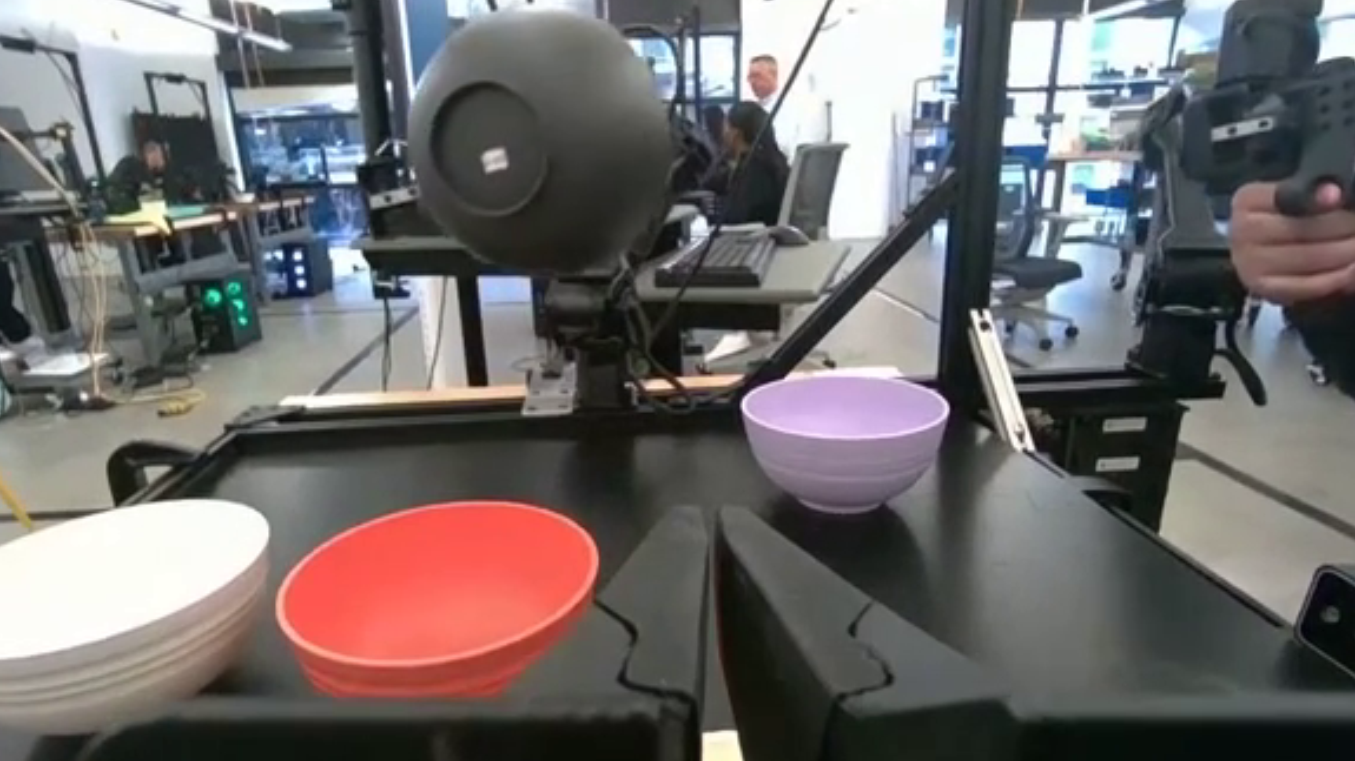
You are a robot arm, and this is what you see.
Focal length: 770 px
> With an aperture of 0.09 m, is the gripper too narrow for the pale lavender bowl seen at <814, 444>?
Yes.
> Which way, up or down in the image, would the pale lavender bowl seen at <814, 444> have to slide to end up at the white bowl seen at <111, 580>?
down
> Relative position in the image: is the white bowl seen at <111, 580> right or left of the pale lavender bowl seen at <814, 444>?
left
